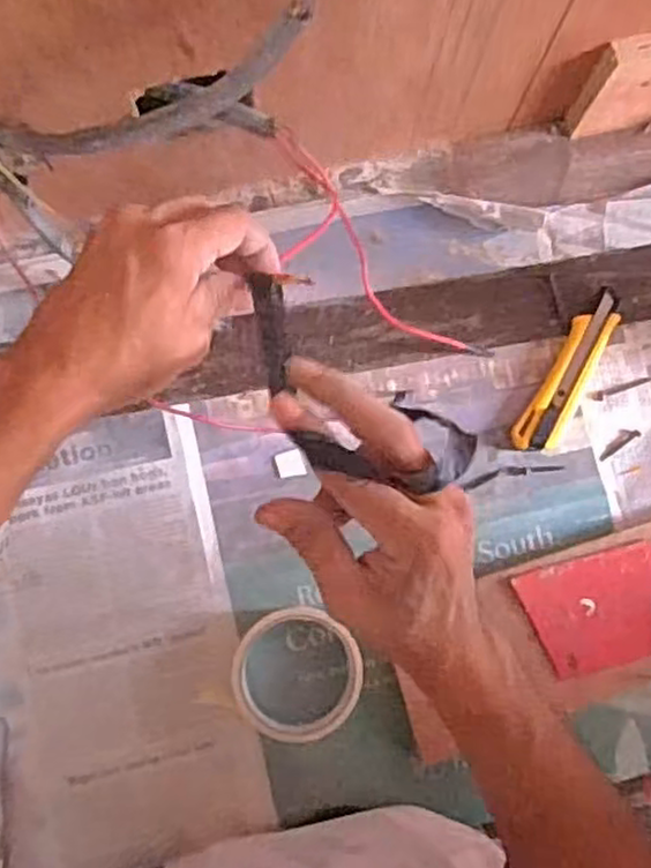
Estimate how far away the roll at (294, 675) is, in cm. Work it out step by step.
Edge pixels: (297, 606), (297, 744)
Real span across the view ≈ 9.8 cm
Span in pixels = 744 - 606 = 138 px
Focal length ≈ 820 px
Distance = focal length · real span / span in pixels = 820 · 9.8 / 138 = 58.2 cm
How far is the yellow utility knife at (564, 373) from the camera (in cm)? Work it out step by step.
Edge pixels: (615, 296), (526, 451)
Real span across the view ≈ 13.9 cm
Span in pixels = √((615 - 526)² + (451 - 296)²) = 179 px
Distance = focal length · real span / span in pixels = 820 · 13.9 / 179 = 63.7 cm
